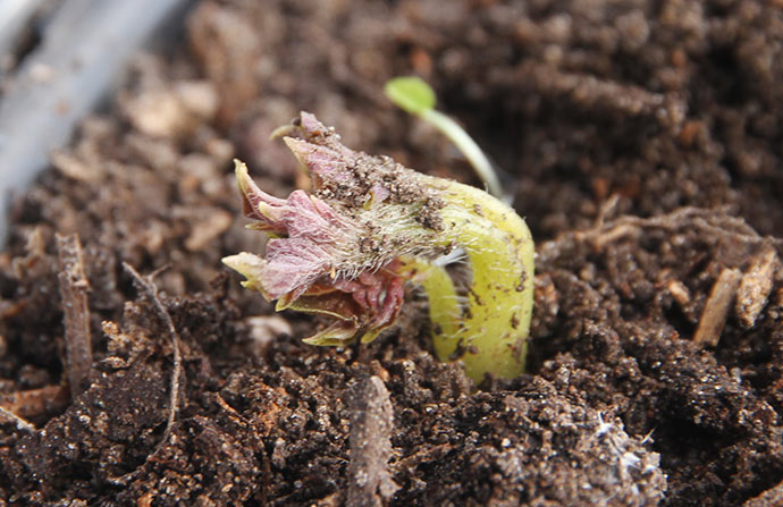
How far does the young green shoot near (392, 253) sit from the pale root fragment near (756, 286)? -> 37 millimetres.
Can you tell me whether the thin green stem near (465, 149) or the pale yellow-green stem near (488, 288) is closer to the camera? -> The pale yellow-green stem.
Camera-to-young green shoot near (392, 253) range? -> 94 millimetres.
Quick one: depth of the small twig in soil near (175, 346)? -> 99 millimetres.
